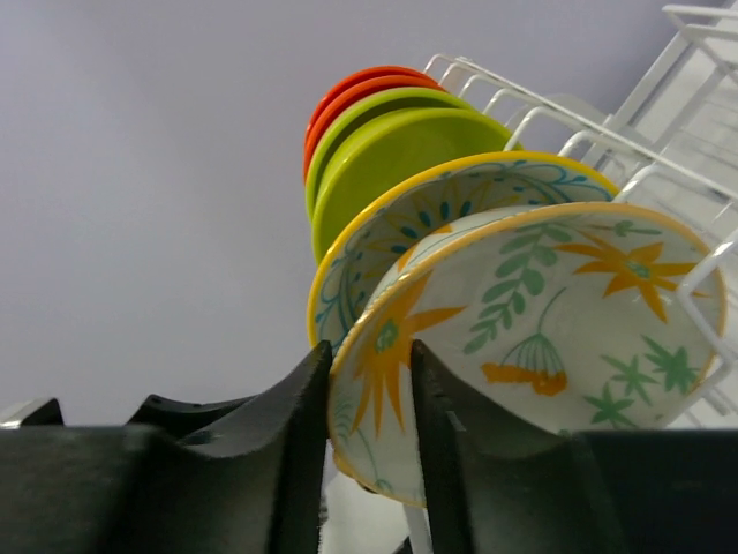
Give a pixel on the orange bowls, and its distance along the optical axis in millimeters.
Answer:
[346,92], 258 millimeters

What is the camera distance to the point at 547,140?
524mm

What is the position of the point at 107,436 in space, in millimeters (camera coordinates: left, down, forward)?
(20, 11, 34)

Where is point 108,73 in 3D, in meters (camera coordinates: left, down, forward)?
(0.244, -0.191, 0.406)

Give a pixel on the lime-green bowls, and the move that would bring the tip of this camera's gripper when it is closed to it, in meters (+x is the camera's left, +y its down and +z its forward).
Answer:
(381, 156), offset (-0.003, -0.075, 0.055)

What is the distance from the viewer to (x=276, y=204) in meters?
0.506

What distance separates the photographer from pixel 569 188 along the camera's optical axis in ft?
0.508

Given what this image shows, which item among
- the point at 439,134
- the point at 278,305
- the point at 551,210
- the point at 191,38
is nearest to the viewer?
the point at 551,210

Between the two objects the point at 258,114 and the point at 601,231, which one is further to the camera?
the point at 258,114

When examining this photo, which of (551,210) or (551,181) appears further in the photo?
(551,181)

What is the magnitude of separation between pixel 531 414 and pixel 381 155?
0.126 meters

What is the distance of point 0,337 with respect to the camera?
1.751 ft

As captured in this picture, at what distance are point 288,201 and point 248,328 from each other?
0.186 metres

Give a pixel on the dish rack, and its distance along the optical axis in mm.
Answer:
[680,69], 448 mm

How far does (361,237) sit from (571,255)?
0.237ft

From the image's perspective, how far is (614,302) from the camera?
15.5cm

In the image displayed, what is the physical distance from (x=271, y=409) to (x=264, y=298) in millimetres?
498

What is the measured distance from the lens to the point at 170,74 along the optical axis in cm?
41.6

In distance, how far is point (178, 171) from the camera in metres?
0.465

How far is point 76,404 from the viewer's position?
61.0 cm
